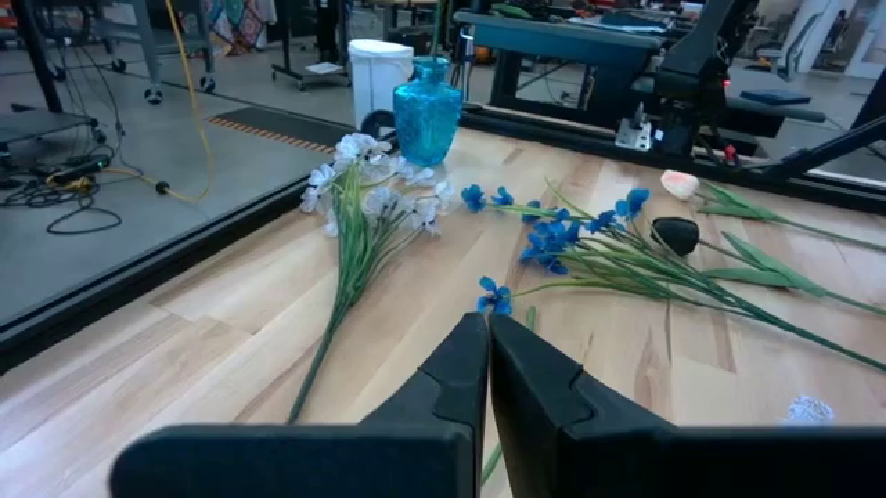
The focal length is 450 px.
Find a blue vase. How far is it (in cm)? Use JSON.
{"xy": [425, 97], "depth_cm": 54.3}
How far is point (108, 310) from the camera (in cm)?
29.8
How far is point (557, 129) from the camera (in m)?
0.76
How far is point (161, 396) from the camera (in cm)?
24.7
